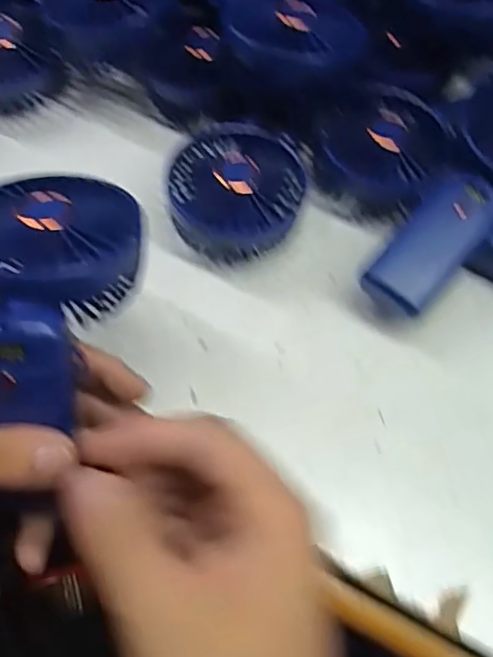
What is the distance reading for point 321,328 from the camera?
1.201ft

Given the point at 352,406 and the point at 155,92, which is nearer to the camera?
the point at 352,406

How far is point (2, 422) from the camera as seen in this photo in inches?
9.28

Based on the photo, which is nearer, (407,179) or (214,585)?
(214,585)

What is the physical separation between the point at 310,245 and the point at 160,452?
211 millimetres

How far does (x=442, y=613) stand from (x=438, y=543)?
0.106 feet

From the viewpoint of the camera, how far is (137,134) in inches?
16.53

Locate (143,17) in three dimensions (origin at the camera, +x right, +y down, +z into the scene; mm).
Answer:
(-62, -188, 345)

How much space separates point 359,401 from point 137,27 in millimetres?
263

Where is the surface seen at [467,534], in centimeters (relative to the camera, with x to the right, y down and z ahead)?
(11.5, 10.7, 32.5)

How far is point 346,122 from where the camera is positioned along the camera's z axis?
0.407 metres

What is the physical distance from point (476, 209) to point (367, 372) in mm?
113

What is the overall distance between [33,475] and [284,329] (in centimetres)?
18.0

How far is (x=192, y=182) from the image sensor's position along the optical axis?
359 mm

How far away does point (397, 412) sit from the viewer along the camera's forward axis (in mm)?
348

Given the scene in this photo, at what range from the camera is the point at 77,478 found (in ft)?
0.680

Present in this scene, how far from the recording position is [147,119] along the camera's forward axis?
42.7 cm

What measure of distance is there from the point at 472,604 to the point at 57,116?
407 millimetres

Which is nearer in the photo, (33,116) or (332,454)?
(332,454)

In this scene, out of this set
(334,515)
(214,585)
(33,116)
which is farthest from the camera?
(33,116)

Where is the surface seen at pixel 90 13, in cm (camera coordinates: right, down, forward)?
(-9.5, -19.3, 34.8)

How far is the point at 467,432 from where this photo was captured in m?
0.347

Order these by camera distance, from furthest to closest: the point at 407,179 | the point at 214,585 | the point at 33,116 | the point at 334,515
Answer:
the point at 33,116 > the point at 407,179 > the point at 334,515 > the point at 214,585
